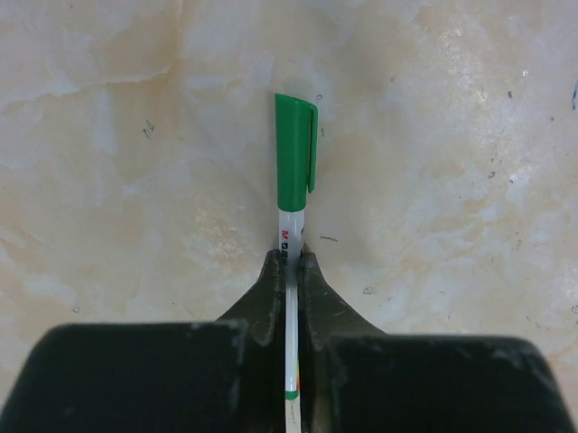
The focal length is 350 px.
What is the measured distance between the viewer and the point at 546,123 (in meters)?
0.124

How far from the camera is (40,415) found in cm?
3.0

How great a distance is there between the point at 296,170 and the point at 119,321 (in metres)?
0.119

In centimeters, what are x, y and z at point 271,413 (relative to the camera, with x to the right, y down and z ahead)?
(-0.4, 3.7, 6.6)

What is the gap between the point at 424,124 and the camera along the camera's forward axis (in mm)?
127

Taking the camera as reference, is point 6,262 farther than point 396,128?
Yes

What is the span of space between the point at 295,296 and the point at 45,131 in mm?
121

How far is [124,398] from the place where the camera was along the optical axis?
31 mm

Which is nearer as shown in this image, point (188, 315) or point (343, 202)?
point (343, 202)

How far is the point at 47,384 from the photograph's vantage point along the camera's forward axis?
1.24 inches

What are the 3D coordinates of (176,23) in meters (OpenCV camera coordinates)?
(-0.040, -0.067, 0.120)

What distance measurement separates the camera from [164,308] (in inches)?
6.62

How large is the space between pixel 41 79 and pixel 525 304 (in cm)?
21.7

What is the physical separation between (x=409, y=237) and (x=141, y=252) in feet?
0.382

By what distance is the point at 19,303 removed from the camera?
6.84 inches

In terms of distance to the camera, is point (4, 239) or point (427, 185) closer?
point (427, 185)

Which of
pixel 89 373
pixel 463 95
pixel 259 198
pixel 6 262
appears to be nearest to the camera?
pixel 89 373

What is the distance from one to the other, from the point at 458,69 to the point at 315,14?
0.170 feet

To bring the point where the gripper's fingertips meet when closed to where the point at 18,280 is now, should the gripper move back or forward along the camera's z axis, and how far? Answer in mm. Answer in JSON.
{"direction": "forward", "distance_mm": 19}

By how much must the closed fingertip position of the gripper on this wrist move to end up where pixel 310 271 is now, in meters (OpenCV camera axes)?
(0.005, -0.001, -0.032)

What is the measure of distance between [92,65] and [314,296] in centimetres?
11.5

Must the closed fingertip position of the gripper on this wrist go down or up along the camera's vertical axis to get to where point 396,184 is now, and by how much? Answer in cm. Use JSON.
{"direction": "up", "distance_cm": 3.2}

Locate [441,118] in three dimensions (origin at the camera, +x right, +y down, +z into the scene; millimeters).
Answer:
(53, -35, 126)

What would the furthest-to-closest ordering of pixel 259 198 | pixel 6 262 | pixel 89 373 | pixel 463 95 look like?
1. pixel 6 262
2. pixel 259 198
3. pixel 463 95
4. pixel 89 373

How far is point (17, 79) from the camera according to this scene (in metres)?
0.132

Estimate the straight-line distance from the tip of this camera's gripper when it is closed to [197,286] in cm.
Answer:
4.8

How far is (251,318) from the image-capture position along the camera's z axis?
3.22 inches
